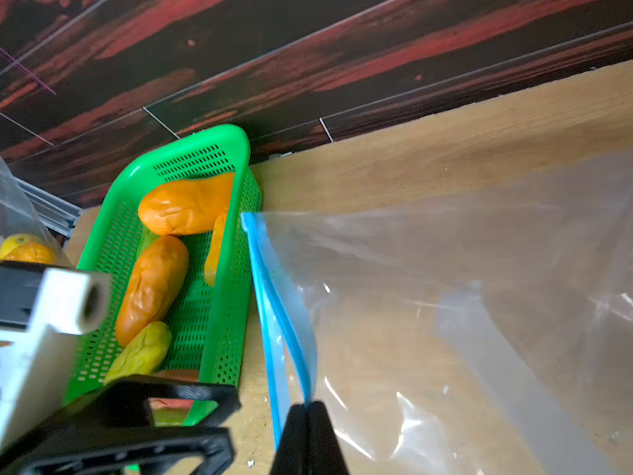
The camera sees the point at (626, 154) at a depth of 301 mm.
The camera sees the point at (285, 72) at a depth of 370 mm.
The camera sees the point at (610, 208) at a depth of 286 mm.
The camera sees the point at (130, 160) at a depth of 534 mm.
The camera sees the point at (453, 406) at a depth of 269 mm.
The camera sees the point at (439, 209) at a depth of 350 mm.
